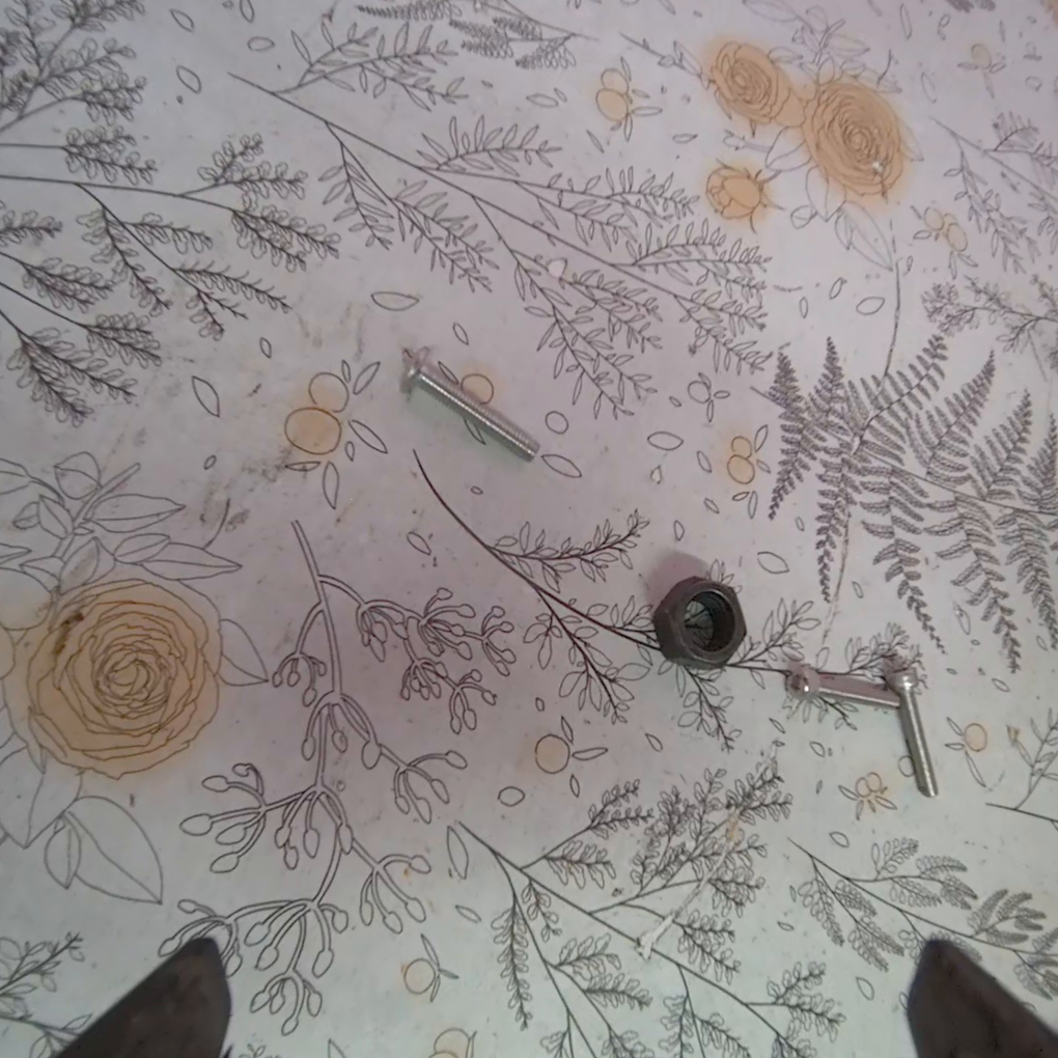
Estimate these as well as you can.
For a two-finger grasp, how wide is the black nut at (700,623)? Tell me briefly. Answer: About 2.5 centimeters across.
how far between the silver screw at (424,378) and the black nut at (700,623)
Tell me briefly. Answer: Close to 9.4 centimeters.
